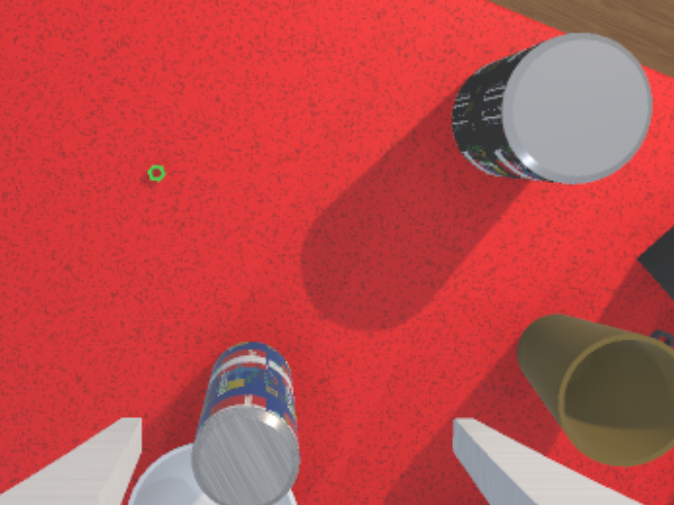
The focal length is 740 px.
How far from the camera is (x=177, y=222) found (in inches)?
18.57

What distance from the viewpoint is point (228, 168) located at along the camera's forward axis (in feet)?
1.542

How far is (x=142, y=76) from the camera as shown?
1.500ft

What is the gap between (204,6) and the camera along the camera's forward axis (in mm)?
455

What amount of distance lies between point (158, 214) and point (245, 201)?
5.7 cm

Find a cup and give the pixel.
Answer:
(608, 389)

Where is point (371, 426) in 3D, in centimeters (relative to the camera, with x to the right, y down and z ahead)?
(2.2, 11.6, 50.2)

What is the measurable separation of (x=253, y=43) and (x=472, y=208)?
176 millimetres

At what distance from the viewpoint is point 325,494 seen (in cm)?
50.5

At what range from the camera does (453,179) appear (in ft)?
1.590

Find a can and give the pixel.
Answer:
(247, 430)

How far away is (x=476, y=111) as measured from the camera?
41.9cm

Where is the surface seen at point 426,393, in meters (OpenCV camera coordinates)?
(0.058, 0.093, 0.502)

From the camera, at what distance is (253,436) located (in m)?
0.356
